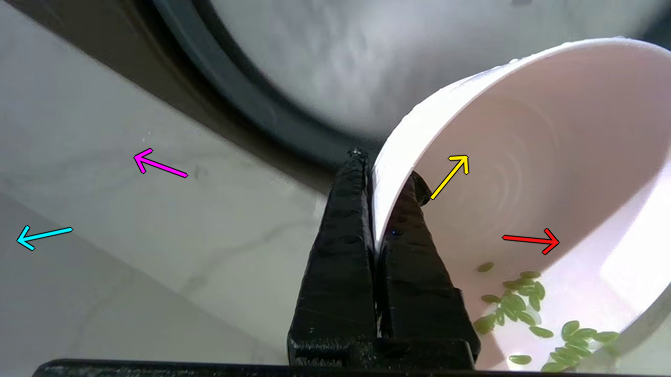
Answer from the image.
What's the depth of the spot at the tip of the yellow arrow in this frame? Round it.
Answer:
About 16 cm.
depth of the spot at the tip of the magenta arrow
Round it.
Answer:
About 41 cm.
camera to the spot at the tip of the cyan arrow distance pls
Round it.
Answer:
About 39 cm.
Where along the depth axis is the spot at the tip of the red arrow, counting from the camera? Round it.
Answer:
About 18 cm.
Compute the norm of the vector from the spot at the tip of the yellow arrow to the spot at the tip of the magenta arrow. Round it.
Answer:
About 39 cm.
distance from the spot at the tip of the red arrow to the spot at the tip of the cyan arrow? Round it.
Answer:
About 53 cm.
